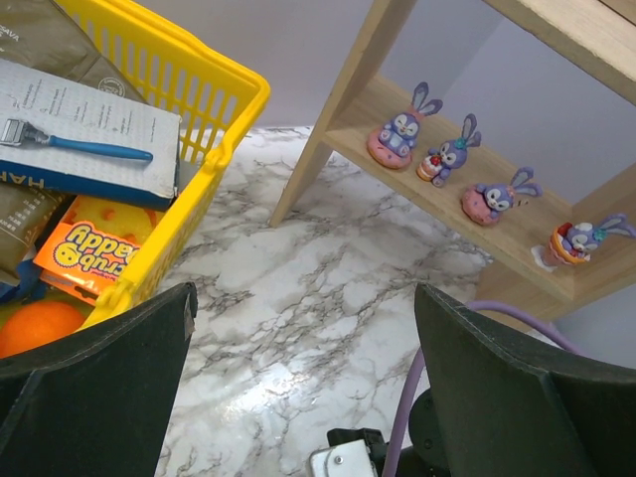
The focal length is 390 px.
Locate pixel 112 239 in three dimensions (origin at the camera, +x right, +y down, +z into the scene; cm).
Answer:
(-21.5, -0.3, 40.0)

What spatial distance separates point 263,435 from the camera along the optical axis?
18.39 inches

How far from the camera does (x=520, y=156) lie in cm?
81.2

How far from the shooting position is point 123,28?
425 millimetres

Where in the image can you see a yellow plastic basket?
[214,149]

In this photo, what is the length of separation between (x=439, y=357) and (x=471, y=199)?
394mm

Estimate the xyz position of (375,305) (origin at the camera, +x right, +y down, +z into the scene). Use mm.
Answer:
(88, 101, 631)

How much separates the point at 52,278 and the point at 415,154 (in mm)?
452

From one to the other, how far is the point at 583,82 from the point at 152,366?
2.768 ft

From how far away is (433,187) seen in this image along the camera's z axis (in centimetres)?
49.5

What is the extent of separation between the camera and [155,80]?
0.46 m

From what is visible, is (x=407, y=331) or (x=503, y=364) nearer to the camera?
(x=503, y=364)

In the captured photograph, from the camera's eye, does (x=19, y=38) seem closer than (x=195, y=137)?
Yes

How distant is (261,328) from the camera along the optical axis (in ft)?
1.77

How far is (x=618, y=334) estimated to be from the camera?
0.71 meters

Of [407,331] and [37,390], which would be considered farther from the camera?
[407,331]

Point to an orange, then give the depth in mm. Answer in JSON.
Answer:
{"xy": [40, 328], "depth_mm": 371}

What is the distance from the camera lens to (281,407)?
493mm

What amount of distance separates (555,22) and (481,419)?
350 millimetres
